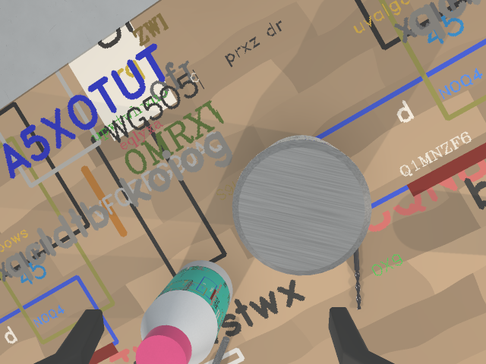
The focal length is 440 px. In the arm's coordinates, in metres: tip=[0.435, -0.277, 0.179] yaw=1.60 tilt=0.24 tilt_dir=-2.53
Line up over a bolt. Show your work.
Bolt: at (221, 351)
Going straight down, the gripper lands at: (260, 217)
Error right in the image: about -0.031 m
Error up in the image: about -0.107 m
Image right, in the arm's axes = (cos(yaw), sin(yaw)) = (cos(1.60), sin(1.60)) = (-0.029, 1.000)
Image up, in the arm's axes = (-sin(yaw), cos(yaw)) = (-1.000, -0.029)
Move = error right * image right + error up * image up = -0.031 * (-0.029, 1.000) + (-0.107) * (-1.000, -0.029) = (0.108, -0.028) m
New position = tip + move = (0.435, -0.277) + (0.108, -0.028) = (0.543, -0.305) m
Distance to move = sqrt(0.108^2 + (-0.028)^2) = 0.112 m
Lined up before moving (within 0.02 m)? 0.112 >= 0.02, so no
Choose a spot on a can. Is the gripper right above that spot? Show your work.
Can: at (301, 206)
Going straight down, the gripper lands at: (260, 217)
Error right in the image: about 0.032 m
Error up in the image: about 0.029 m
Image right, in the arm's axes = (cos(yaw), sin(yaw)) = (cos(1.60), sin(1.60)) = (-0.029, 1.000)
Image up, in the arm's axes = (-sin(yaw), cos(yaw)) = (-1.000, -0.029)
Move = error right * image right + error up * image up = 0.032 * (-0.029, 1.000) + 0.029 * (-1.000, -0.029) = (-0.030, 0.031) m
New position = tip + move = (0.435, -0.277) + (-0.030, 0.031) = (0.405, -0.246) m
Distance to move = sqrt((-0.030)^2 + 0.031^2) = 0.043 m
Lined up (within 0.02 m)? 0.043 >= 0.02, so no
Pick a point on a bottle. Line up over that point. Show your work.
Bottle: at (185, 316)
Going straight down, the gripper lands at: (260, 217)
Error right in the image: about -0.038 m
Error up in the image: about -0.044 m
Image right, in the arm's axes = (cos(yaw), sin(yaw)) = (cos(1.60), sin(1.60)) = (-0.029, 1.000)
Image up, in the arm's axes = (-sin(yaw), cos(yaw)) = (-1.000, -0.029)
Move = error right * image right + error up * image up = -0.038 * (-0.029, 1.000) + (-0.044) * (-1.000, -0.029) = (0.045, -0.037) m
New position = tip + move = (0.435, -0.277) + (0.045, -0.037) = (0.480, -0.314) m
Distance to move = sqrt(0.045^2 + (-0.037)^2) = 0.058 m
Lined up before moving (within 0.02 m)? 0.058 >= 0.02, so no
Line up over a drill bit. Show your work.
Drill bit: at (357, 277)
Going straight down, the gripper lands at: (260, 217)
Error right in the image: about 0.075 m
Error up in the image: about -0.045 m
Image right, in the arm's axes = (cos(yaw), sin(yaw)) = (cos(1.60), sin(1.60)) = (-0.029, 1.000)
Image up, in the arm's axes = (-sin(yaw), cos(yaw)) = (-1.000, -0.029)
Move = error right * image right + error up * image up = 0.075 * (-0.029, 1.000) + (-0.045) * (-1.000, -0.029) = (0.043, 0.076) m
New position = tip + move = (0.435, -0.277) + (0.043, 0.076) = (0.478, -0.201) m
Distance to move = sqrt(0.043^2 + 0.076^2) = 0.087 m
Lined up before moving (within 0.02 m)? 0.087 >= 0.02, so no
